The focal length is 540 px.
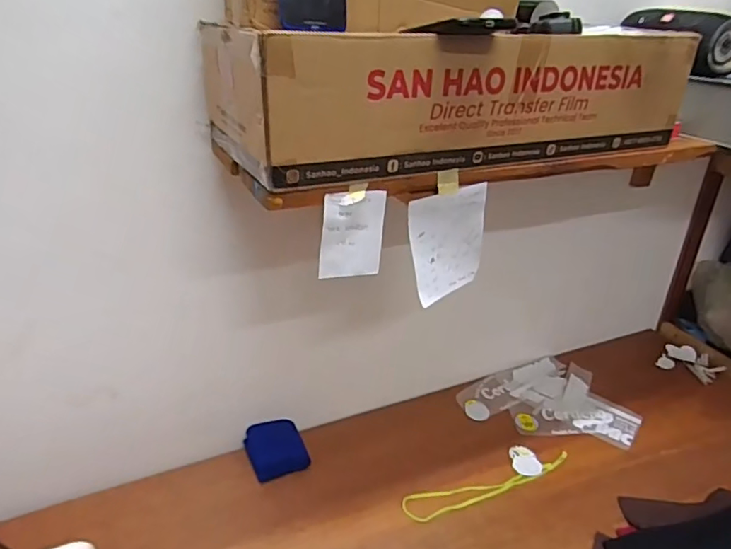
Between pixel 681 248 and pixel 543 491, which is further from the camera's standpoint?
pixel 681 248

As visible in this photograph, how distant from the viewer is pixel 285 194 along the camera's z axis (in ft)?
1.921

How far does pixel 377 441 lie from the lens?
115.5cm

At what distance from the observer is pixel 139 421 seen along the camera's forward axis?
104.8 centimetres

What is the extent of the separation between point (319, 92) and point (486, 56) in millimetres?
205

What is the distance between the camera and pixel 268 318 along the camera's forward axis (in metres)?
1.098

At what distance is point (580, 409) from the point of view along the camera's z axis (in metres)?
1.275

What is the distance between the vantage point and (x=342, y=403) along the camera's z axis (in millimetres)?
1192

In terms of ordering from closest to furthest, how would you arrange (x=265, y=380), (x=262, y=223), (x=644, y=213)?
(x=262, y=223) < (x=265, y=380) < (x=644, y=213)

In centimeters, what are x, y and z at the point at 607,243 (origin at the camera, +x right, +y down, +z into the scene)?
(63.8, -8.3, 141.9)

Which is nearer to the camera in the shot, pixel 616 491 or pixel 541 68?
pixel 541 68

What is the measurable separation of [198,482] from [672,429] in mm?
1044

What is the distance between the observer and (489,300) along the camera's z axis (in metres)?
1.314

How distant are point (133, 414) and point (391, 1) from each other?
2.823ft

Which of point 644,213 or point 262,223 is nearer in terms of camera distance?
point 262,223

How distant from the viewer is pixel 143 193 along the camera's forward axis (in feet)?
3.030

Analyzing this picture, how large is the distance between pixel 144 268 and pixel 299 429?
0.468 meters

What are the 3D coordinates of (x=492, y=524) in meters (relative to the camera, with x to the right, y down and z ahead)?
(0.232, 0.457, 0.986)

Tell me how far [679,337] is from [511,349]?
518mm

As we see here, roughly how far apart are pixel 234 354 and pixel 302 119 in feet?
2.171

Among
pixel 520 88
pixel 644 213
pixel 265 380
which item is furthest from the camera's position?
pixel 644 213

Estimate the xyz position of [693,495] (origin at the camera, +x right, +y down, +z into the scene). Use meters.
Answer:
(0.646, 0.435, 1.062)

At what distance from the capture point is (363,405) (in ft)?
3.995
